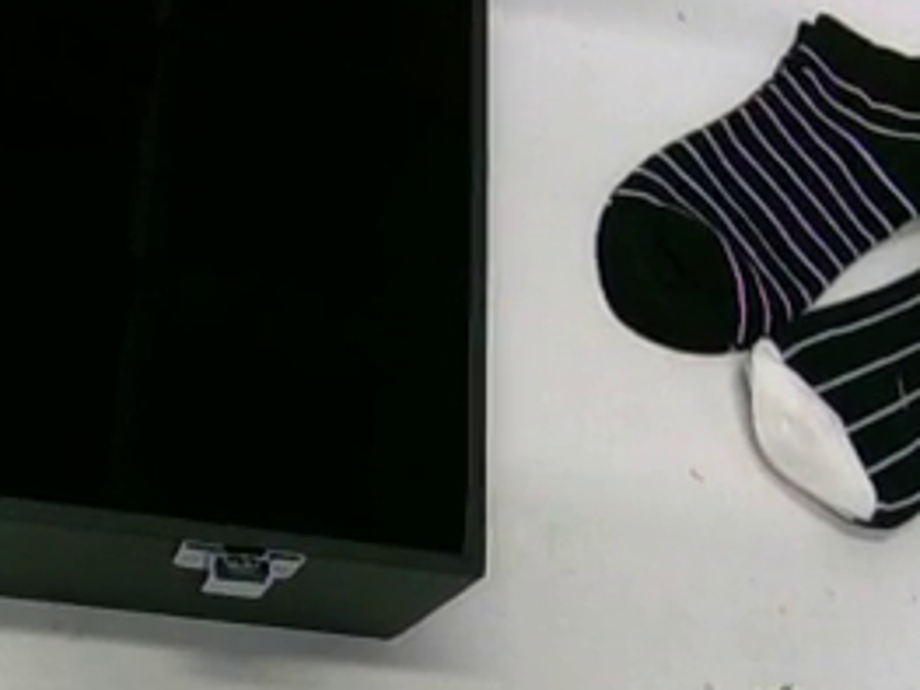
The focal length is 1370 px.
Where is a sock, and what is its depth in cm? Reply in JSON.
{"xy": [732, 229], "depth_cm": 50.9}
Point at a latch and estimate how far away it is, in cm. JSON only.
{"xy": [243, 576], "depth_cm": 34.0}
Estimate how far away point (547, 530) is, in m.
0.454
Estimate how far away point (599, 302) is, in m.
0.487
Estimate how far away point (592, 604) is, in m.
0.452
